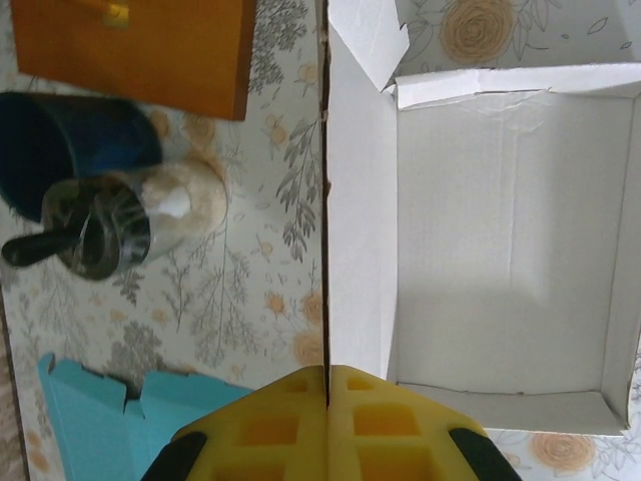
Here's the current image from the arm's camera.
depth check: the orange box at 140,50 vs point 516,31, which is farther The orange box at 140,50.
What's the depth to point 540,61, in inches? 8.6 inches.
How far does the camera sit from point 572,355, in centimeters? 24.4 centimeters.
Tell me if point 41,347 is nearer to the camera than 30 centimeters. No.
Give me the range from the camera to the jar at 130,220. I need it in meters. 0.225 meters.
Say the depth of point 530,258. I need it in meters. 0.238 meters.
